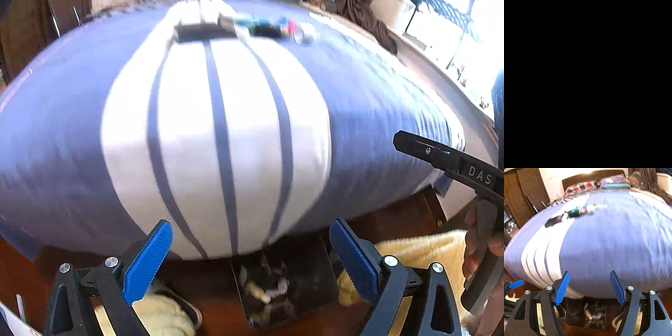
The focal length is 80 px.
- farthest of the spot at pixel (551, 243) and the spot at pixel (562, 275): The spot at pixel (551, 243)
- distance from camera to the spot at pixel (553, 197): 1647 millimetres
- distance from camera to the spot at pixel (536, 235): 288 millimetres
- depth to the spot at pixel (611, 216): 216 millimetres
